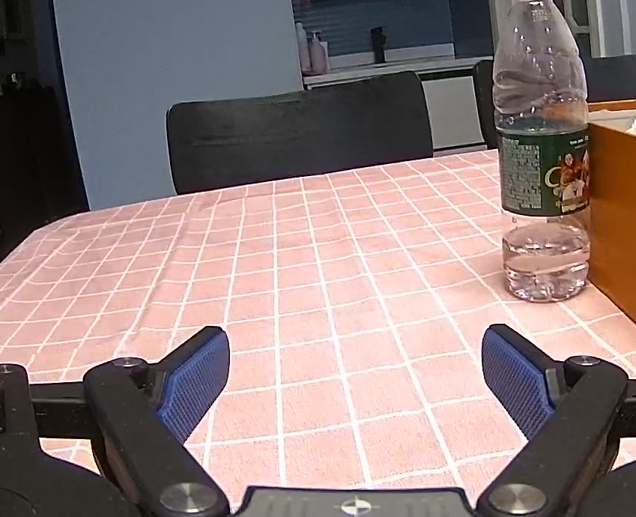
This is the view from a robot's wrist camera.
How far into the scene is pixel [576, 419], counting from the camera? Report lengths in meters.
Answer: 0.077 meters
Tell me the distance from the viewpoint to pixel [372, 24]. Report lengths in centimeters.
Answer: 253.0 centimeters
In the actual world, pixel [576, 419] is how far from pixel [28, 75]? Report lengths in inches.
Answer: 170.5 inches
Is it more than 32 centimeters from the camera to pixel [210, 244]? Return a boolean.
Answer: true
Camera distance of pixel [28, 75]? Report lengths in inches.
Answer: 140.8 inches
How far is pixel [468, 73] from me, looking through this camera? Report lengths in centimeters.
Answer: 214.3 centimeters
